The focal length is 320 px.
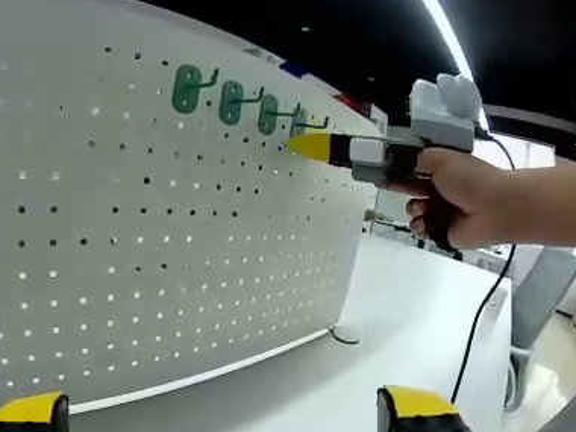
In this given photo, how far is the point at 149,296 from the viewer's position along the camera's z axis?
0.269 m

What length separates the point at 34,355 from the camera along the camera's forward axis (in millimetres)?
187

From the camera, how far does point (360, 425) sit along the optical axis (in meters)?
0.314

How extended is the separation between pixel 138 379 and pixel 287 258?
0.767ft

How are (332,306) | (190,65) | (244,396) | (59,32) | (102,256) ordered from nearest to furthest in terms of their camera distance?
(59,32) → (102,256) → (190,65) → (244,396) → (332,306)

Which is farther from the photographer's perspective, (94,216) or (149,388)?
(149,388)

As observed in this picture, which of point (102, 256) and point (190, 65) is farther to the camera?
point (190, 65)

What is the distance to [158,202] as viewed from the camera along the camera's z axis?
0.260 meters

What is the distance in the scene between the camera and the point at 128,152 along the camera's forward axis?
23.0 cm

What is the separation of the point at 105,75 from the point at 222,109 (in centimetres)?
11.7

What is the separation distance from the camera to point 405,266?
1304mm

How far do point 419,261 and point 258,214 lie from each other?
1.354 meters

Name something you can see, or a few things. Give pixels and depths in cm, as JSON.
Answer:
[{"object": "table", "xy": [232, 406], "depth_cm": 31.0}]

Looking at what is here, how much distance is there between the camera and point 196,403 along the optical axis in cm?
29.8

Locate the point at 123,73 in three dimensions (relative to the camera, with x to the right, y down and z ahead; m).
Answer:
(-0.122, -0.117, 0.211)

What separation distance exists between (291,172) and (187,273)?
17.2 cm

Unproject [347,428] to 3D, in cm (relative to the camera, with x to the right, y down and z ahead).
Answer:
(8.1, 23.7, 30.6)

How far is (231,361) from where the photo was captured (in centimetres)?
37.8
